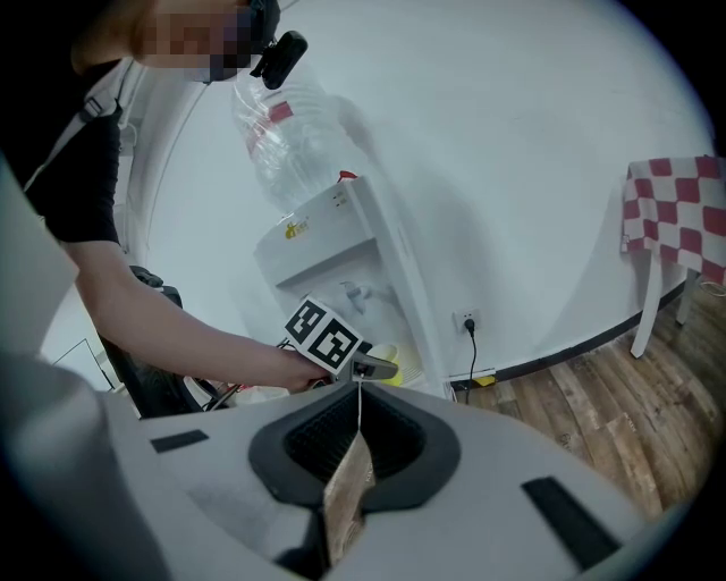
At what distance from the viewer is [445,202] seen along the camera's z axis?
0.42 metres

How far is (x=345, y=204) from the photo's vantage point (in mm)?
240

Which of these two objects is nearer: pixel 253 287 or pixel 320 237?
pixel 320 237

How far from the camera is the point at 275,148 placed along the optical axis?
279 millimetres

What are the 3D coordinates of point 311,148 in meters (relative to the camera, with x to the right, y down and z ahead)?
(-0.104, -0.291, 0.276)

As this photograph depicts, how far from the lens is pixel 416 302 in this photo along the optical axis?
0.943ft

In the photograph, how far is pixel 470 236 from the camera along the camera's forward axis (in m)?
0.43

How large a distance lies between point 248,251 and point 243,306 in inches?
14.90

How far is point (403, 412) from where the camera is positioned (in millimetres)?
68

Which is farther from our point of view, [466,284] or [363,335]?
[466,284]

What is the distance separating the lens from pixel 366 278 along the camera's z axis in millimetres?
285

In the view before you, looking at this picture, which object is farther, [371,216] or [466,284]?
[466,284]

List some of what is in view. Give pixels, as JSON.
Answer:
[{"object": "tea bag", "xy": [347, 499]}]

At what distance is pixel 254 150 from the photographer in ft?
0.98

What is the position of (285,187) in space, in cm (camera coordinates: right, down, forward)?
(-18.0, -24.3, 34.1)

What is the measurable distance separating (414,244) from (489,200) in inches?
9.82

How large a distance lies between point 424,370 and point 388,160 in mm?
553

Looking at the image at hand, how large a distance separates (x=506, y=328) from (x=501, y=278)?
19.1cm
